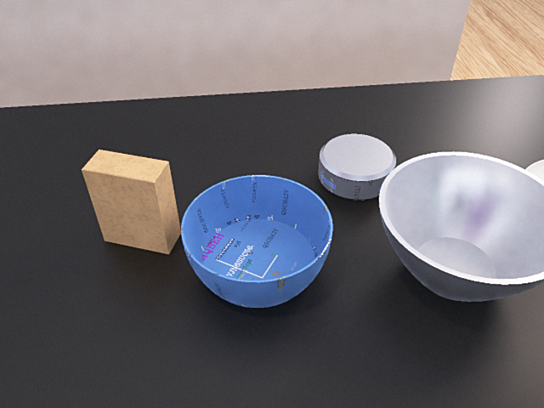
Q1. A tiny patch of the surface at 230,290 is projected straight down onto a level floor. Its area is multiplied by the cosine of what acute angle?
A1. About 82 degrees

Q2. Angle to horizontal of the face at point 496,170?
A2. About 76 degrees

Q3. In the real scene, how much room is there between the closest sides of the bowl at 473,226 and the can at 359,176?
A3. About 51 mm

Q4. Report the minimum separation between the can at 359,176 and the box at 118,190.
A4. About 167 mm

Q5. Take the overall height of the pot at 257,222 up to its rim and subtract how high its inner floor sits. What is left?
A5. About 48 mm

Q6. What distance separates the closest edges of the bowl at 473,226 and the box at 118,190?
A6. About 191 mm

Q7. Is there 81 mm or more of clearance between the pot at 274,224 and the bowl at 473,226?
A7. No

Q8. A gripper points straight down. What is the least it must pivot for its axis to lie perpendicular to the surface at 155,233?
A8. About 90 degrees

